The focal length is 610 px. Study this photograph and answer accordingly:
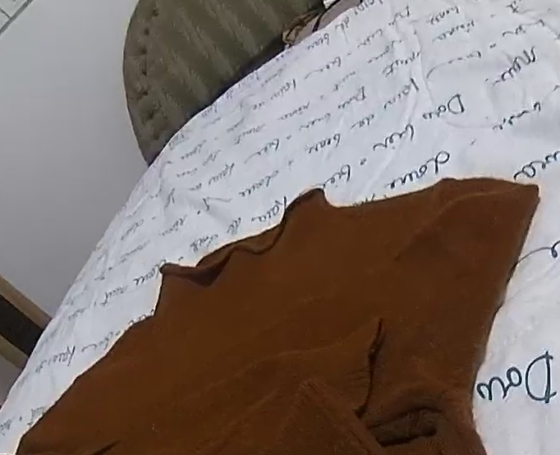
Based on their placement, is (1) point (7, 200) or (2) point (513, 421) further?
(1) point (7, 200)

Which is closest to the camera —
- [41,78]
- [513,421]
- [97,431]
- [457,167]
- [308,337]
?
[513,421]

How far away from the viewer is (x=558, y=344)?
205 mm

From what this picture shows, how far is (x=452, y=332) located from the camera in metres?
0.241

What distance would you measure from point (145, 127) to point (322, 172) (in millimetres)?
955

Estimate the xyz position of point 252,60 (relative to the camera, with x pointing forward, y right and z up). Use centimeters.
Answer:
(138.0, -6.5, 38.9)

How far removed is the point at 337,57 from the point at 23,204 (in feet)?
3.112

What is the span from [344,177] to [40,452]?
0.328m

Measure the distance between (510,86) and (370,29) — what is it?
0.331m

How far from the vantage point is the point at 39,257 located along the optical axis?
54.73 inches

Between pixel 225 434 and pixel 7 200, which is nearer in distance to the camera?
pixel 225 434

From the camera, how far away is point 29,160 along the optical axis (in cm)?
134.0

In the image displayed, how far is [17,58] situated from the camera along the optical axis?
1.284 metres

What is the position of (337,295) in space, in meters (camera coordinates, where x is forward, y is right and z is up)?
(0.325, 0.030, -0.036)

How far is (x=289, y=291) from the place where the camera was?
37.6 cm

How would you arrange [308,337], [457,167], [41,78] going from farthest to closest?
[41,78] → [457,167] → [308,337]

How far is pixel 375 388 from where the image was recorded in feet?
0.797

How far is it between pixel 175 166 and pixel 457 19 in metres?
0.419

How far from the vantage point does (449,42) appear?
502mm

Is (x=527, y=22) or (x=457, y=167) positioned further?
(x=527, y=22)

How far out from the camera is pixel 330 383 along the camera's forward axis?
259 millimetres

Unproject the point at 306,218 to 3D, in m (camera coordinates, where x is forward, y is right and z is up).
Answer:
(0.423, 0.018, 0.006)

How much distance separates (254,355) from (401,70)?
31.1cm
